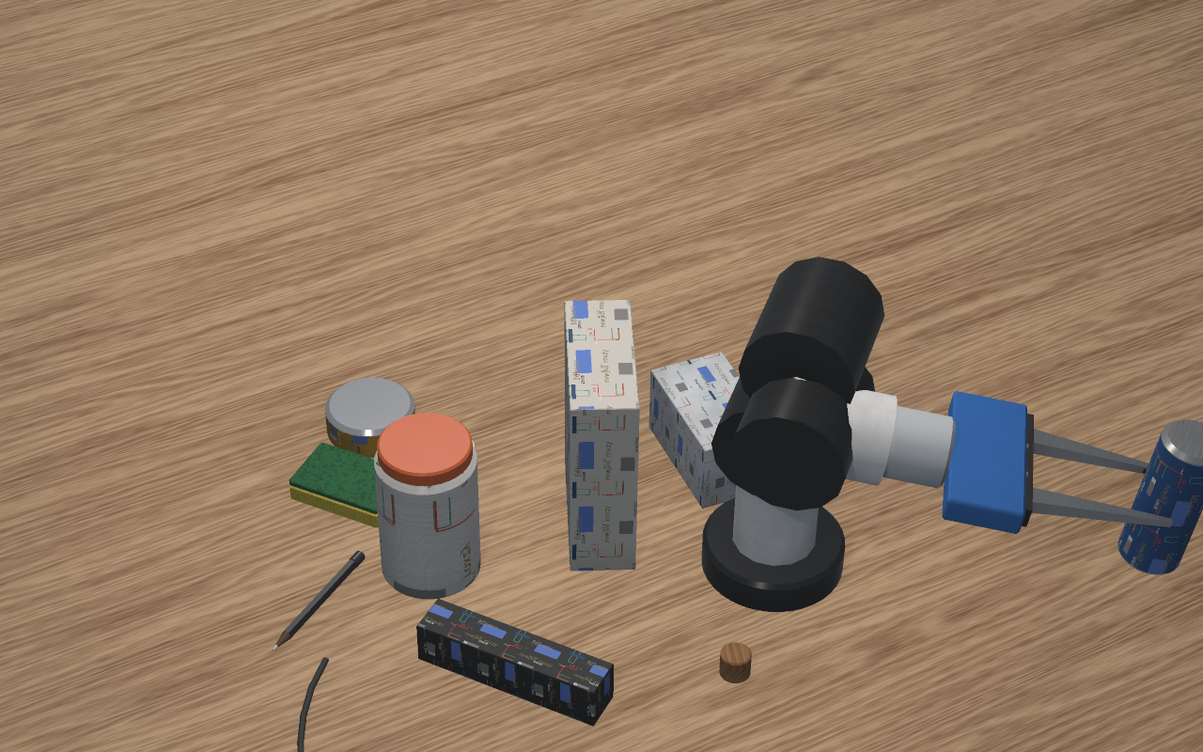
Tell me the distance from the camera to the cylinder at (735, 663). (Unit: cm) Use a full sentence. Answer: The depth at the cylinder at (735, 663) is 194 centimetres.
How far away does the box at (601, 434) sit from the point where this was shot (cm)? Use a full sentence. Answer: Looking through the camera, the box at (601, 434) is about 196 centimetres away.
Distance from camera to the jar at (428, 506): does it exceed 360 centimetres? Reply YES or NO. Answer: NO.
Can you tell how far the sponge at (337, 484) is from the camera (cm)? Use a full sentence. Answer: Seen from the camera, the sponge at (337, 484) lies at a depth of 211 centimetres.
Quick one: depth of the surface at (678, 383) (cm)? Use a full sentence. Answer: From the look of it, the surface at (678, 383) is 215 centimetres from the camera.
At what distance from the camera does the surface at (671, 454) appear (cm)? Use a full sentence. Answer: The depth of the surface at (671, 454) is 217 centimetres.
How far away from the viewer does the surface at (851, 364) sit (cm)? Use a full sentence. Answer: From the look of it, the surface at (851, 364) is 184 centimetres from the camera.
